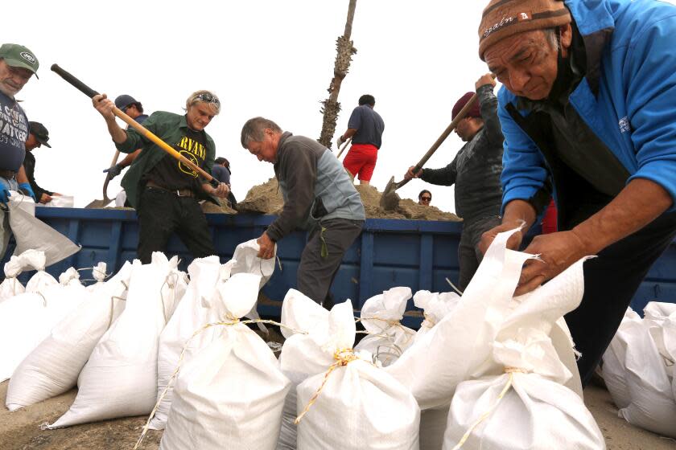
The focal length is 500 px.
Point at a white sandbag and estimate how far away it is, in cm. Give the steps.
Position in the image: (460, 330)
Endpoints: (415, 398), (512, 232)
Size in the image = sqrt((512 - 415)^2 + (398 - 232)^2) = 192 px
True size ≈ 44.7 cm
Distance = focal length * true size / size in the image = 500 * 44.7 / 192 = 116.4 cm
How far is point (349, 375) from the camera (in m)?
1.170
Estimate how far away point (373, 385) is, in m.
1.168
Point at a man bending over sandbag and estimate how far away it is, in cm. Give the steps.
Position in the image: (307, 202)
Endpoints: (267, 119), (331, 305)
Size in the image = sqrt((331 - 267)^2 + (305 - 119)^2) = 197 px
True size ≈ 107.1 cm
Distance = focal length * true size / size in the image = 500 * 107.1 / 197 = 271.8 cm
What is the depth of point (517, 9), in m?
1.358
